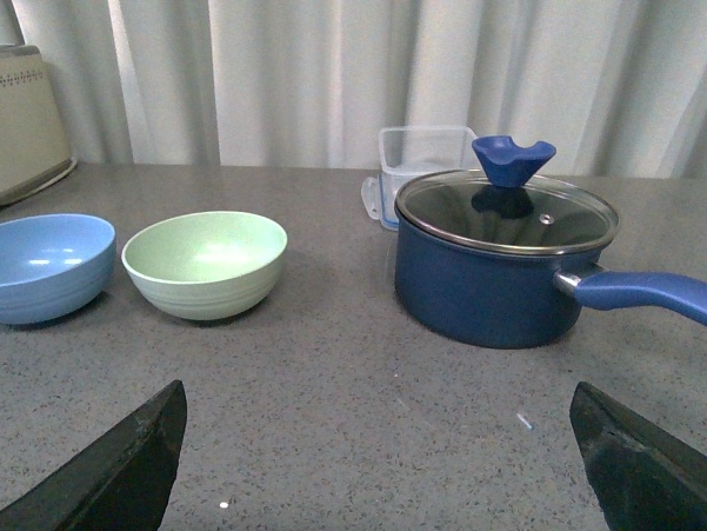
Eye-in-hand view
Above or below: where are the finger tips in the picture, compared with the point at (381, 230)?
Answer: In the picture, the finger tips are below the point at (381, 230).
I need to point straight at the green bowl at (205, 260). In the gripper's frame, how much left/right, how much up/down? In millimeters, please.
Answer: Go 130 mm to the left and 133 mm down.
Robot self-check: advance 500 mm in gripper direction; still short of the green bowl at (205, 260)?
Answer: Nope.
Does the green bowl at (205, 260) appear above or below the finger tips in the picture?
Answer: In the picture, the green bowl at (205, 260) is above the finger tips.
